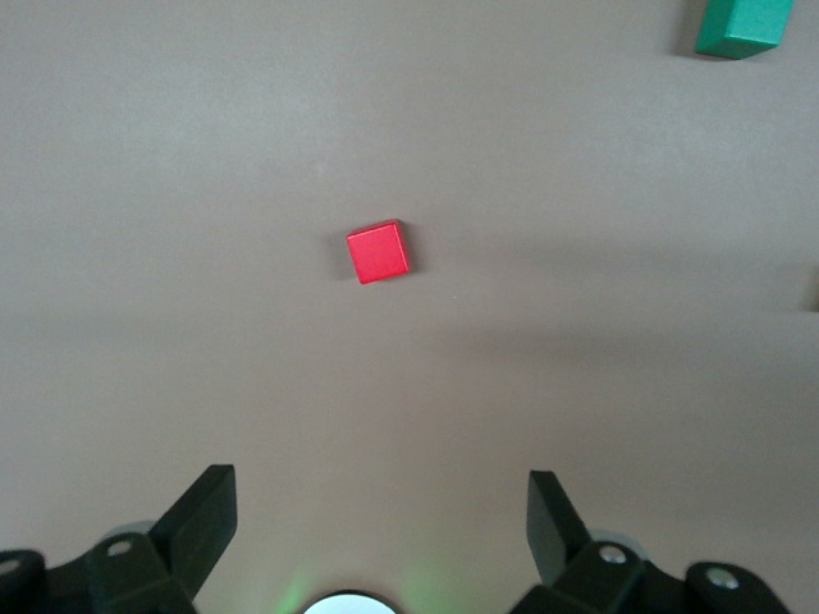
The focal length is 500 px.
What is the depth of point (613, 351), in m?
0.550
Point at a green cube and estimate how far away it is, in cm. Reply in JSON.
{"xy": [744, 26], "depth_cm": 42.4}
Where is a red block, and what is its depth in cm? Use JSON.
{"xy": [379, 251], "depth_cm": 47.3}
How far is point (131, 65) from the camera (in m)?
0.477
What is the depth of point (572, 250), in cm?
52.1
